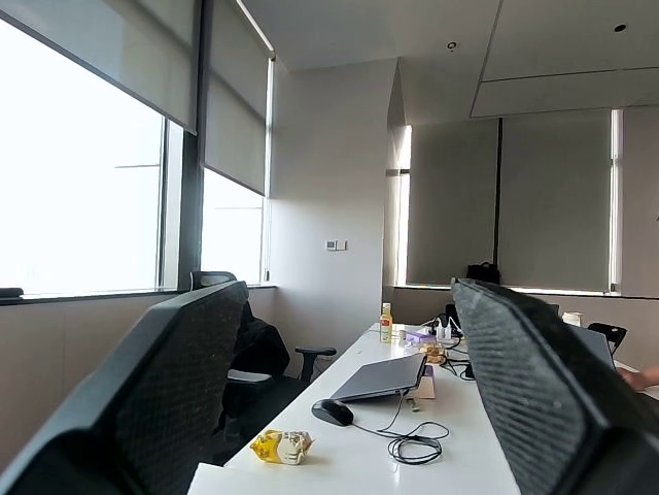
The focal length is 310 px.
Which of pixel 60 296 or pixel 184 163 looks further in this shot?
pixel 184 163

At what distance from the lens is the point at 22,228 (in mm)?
1027

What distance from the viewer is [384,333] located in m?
1.477

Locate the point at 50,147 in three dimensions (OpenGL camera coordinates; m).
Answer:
(-1.036, 0.431, -1.113)

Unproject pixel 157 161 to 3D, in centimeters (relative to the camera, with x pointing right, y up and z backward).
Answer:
(-92.2, 53.8, -157.5)

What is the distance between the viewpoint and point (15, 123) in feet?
3.290

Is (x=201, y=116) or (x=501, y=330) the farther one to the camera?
(x=201, y=116)

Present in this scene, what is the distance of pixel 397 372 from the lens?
2.900 feet

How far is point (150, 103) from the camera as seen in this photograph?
146.8 cm

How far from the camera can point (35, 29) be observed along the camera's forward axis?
3.298 feet

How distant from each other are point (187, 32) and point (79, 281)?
139.4 cm

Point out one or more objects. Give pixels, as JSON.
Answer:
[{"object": "open laptop", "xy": [384, 378]}]

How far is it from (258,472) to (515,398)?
22.25 inches

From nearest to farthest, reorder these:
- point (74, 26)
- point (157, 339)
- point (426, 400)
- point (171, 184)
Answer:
1. point (157, 339)
2. point (426, 400)
3. point (74, 26)
4. point (171, 184)

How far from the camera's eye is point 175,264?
1.611 meters

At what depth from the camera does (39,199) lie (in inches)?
42.52

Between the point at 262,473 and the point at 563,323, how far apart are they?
57.4cm

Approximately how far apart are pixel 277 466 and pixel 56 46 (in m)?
1.529
